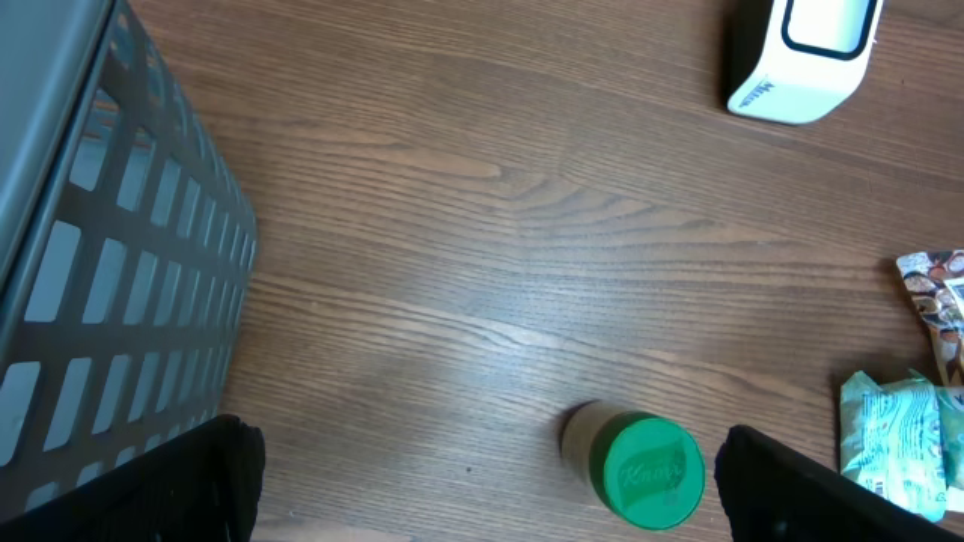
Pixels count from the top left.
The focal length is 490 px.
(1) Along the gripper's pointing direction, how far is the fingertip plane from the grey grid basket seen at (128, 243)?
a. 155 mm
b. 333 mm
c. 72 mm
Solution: c.
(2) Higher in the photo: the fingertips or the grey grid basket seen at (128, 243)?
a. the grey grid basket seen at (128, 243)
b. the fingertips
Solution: a.
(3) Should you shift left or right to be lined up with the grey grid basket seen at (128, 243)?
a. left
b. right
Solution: a.
